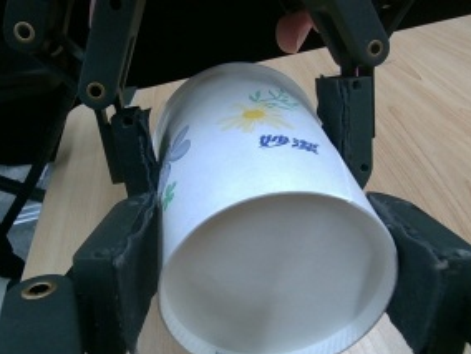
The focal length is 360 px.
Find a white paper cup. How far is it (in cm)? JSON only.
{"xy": [277, 281], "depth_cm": 7.9}
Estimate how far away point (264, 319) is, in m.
0.08
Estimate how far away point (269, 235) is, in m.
0.07
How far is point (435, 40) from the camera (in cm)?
44.5
